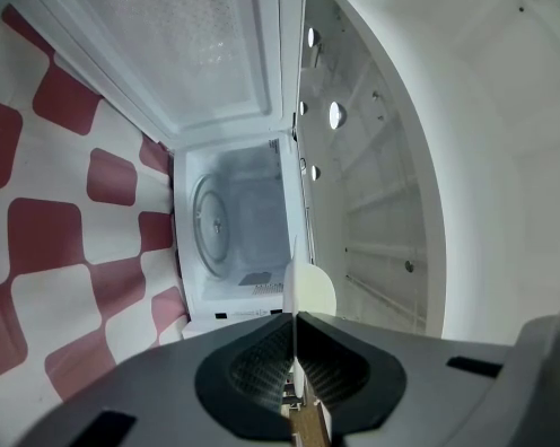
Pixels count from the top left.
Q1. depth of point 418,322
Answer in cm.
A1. It's roughly 226.9 centimeters from the lens.

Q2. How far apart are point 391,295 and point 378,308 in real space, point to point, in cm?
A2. That's roughly 68.8 centimeters.

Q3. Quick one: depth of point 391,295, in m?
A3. Roughly 3.130 meters.

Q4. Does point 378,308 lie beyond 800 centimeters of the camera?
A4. No

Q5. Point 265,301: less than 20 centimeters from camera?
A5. No

